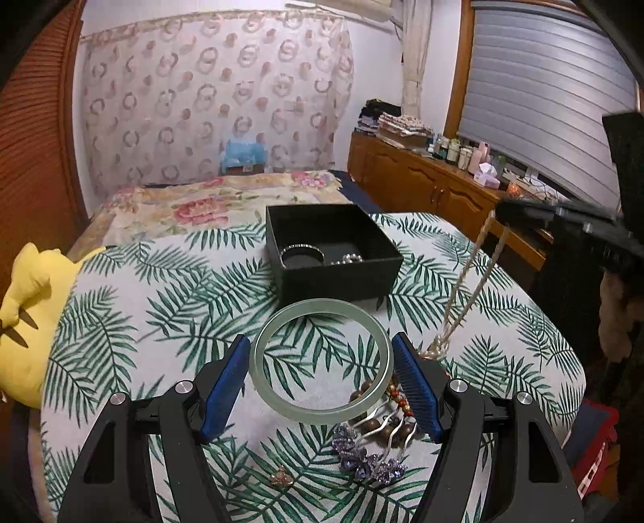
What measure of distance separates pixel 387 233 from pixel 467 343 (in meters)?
0.23

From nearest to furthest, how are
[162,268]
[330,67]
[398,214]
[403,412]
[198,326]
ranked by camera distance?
[403,412], [198,326], [162,268], [398,214], [330,67]

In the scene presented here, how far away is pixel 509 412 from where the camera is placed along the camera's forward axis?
0.06m

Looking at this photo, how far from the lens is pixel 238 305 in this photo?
0.810 feet

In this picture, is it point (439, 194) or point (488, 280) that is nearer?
point (488, 280)

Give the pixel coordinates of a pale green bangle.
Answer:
[322,305]

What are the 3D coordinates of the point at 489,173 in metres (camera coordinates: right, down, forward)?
(0.965, -0.580, 1.096)

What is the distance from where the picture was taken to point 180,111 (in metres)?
1.36

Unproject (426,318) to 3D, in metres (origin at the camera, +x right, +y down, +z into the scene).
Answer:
(0.122, 0.051, 0.265)

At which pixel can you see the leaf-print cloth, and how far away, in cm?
(161, 322), 21.2 cm

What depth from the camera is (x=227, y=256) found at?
30.5 centimetres

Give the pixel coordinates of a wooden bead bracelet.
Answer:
[387,433]

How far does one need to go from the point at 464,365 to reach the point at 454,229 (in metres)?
0.33

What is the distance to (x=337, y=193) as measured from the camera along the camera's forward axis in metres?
1.30

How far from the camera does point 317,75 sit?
1.57m

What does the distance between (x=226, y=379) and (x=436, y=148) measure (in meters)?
2.02

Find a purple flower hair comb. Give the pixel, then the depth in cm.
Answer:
(366, 459), 13.4 cm

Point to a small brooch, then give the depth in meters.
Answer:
[282, 479], 0.122 meters

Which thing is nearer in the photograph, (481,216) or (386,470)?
(386,470)

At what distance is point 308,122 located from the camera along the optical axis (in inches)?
72.09

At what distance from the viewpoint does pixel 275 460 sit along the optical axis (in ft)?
0.46

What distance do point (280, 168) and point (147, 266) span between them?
196.9 cm

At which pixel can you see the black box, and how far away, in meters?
(342, 282), 0.244 meters
